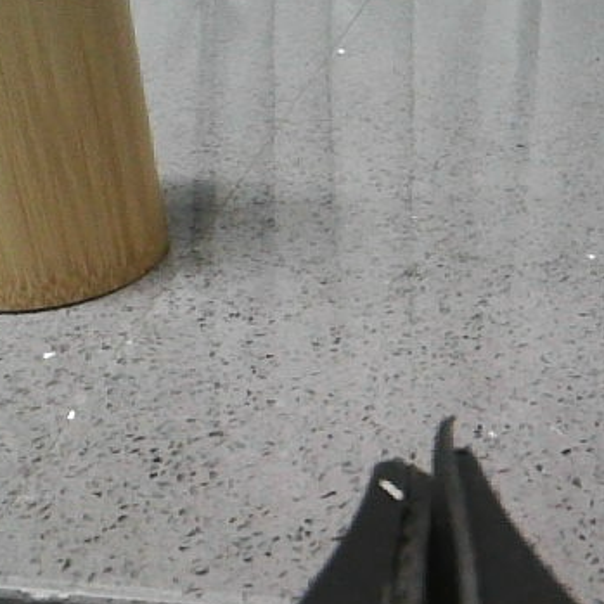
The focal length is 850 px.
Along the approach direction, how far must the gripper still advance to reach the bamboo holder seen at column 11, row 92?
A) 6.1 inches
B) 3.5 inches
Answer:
A
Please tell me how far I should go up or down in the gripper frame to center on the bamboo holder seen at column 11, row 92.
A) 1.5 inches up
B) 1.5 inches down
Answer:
A
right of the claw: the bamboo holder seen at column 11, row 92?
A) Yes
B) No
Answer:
B
